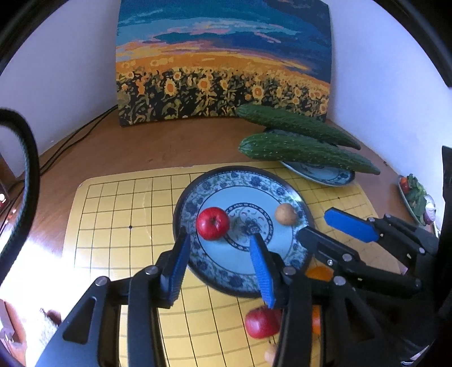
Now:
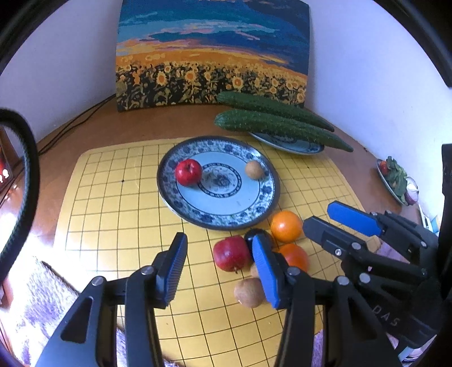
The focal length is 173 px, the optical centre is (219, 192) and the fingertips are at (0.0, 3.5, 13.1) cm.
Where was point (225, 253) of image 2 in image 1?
[259, 323]
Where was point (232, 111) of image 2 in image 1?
[260, 135]
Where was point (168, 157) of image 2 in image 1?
[185, 199]
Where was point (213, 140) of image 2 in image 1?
[237, 171]
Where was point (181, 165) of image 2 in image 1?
[204, 217]
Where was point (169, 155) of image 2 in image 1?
[186, 196]
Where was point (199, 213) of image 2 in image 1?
[227, 274]
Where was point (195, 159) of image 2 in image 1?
[220, 205]
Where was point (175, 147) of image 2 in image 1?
[193, 184]
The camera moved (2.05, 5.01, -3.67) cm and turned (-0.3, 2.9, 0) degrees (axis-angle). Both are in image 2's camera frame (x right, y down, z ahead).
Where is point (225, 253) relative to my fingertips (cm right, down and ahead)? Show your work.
Same point in image 1: (259, 323)
Lens distortion: too large to triangulate
Estimated depth: about 13.5 cm
Right of the camera = (x - centre x) * depth / focal length = (225 - 219) * 13.5 / 173 = 0.5 cm
Down from the camera = (y - centre y) * depth / focal length = (253 - 192) * 13.5 / 173 = 4.8 cm
From the fingertips = (right, down, depth) - fingertips = (0.5, 4.8, 13.5) - (0.0, 3.5, 13.1) = (0.5, 1.3, 0.4) cm
Would closing now pinch that exact spot? maybe
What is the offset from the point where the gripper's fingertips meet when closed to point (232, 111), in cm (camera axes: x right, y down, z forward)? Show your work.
Same point in image 1: (260, 135)
Lens distortion: too large to triangulate
Estimated depth: about 23.1 cm
Right of the camera: about 1.9 cm
Down from the camera: about -11.8 cm
From the fingertips = (right, down, depth) - fingertips = (1.9, -11.8, 23.1) - (0.0, 3.5, 13.1) = (1.9, -15.3, 10.0) cm
Would closing now pinch that exact spot? no
